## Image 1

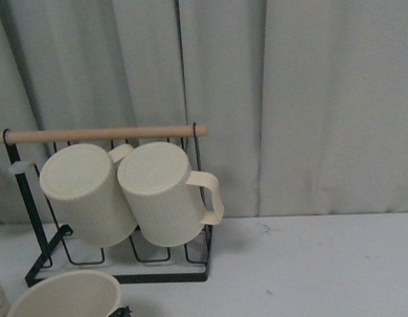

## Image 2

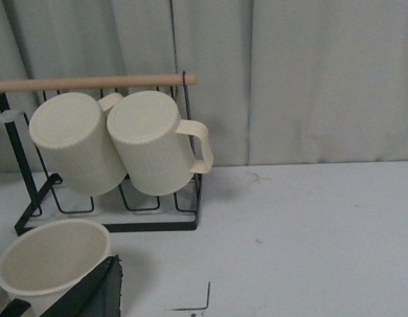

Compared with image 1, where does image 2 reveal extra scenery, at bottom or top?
bottom
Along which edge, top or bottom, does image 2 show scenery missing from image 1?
bottom
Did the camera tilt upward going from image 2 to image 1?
yes
